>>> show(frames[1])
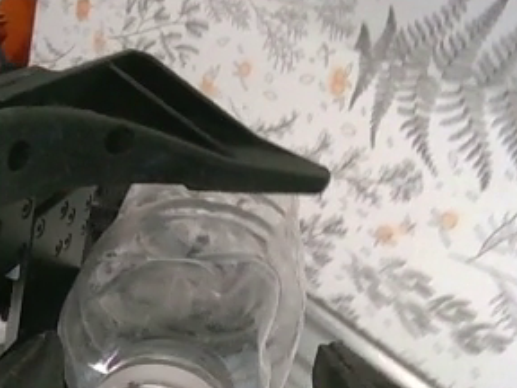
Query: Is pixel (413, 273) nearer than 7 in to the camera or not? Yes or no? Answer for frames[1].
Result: No.
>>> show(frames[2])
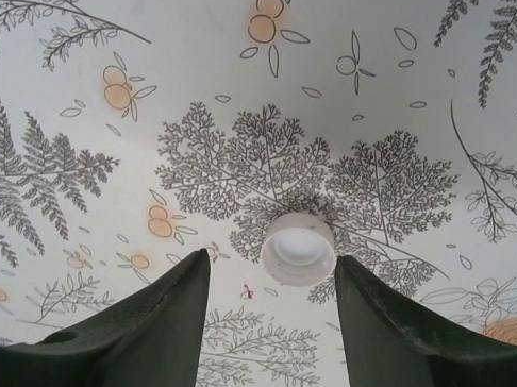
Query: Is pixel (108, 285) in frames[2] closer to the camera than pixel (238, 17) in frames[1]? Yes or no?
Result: Yes.
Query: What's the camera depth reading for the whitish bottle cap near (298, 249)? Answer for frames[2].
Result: 7.2 in.
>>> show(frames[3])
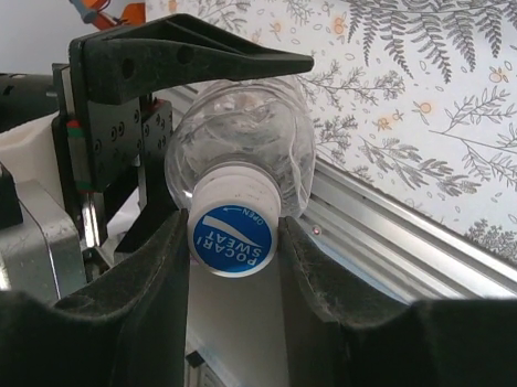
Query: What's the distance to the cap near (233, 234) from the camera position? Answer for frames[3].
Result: 5.4 in.
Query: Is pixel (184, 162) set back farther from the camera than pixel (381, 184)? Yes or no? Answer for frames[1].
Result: No.
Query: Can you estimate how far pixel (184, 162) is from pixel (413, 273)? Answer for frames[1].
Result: 9.8 in.
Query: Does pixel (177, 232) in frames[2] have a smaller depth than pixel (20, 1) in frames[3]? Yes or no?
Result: Yes.
